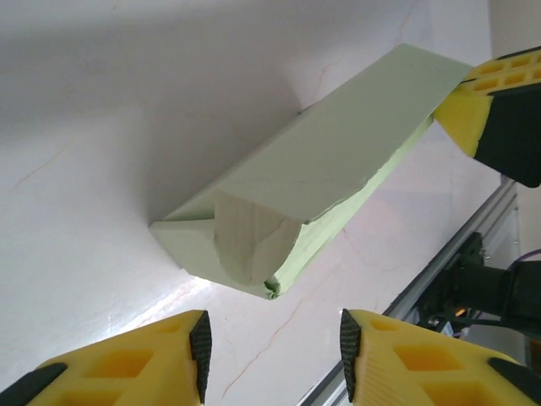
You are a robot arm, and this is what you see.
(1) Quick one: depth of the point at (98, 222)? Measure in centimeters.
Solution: 18.1
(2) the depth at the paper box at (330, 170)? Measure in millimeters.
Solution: 124
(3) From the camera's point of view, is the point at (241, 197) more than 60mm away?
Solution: Yes
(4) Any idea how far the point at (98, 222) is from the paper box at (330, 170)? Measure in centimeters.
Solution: 13.2
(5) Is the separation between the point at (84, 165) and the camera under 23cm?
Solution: Yes
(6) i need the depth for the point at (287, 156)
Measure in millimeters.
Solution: 133
